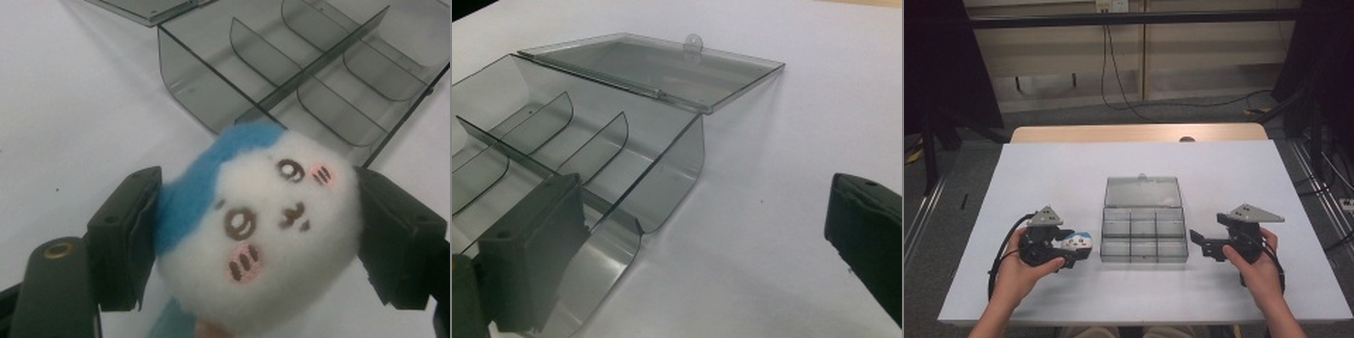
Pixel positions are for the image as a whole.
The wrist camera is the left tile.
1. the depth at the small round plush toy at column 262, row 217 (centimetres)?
Roughly 7.1 cm.
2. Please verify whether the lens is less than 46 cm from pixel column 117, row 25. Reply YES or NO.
YES
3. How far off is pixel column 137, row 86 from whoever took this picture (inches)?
I'd say 7.5 in.
